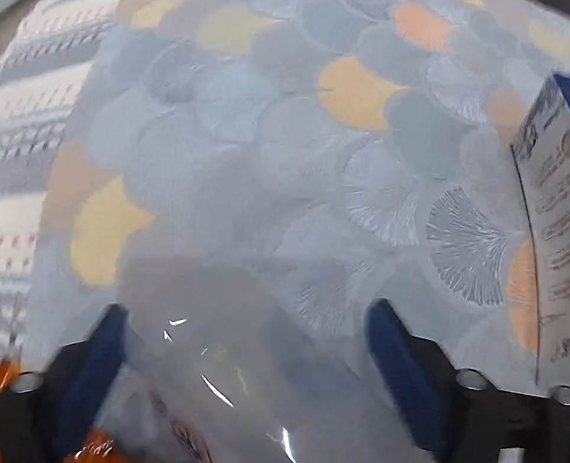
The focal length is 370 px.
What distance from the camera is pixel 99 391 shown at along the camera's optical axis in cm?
8.5

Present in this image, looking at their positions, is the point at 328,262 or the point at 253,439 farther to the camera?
the point at 328,262

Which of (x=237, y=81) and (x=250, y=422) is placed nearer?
(x=250, y=422)

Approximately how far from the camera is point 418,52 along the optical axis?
21.6cm

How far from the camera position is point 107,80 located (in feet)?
0.718

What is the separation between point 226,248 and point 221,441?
8.4cm

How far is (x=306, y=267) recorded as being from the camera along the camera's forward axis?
156 mm

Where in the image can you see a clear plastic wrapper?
[281,443]

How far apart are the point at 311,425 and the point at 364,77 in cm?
19.0

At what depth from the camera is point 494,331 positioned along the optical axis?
5.50 inches

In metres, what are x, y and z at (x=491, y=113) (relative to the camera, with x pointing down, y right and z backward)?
(-0.072, 0.132, -0.195)

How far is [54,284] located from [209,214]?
0.088 meters

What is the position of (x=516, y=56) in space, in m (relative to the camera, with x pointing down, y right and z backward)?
(-0.133, 0.188, -0.221)

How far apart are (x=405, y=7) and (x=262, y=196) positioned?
20.4cm

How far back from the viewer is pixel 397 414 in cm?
12.8

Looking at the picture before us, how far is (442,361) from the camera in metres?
0.087

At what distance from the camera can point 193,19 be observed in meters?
0.240

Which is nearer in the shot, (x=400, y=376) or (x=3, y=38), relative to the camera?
(x=400, y=376)
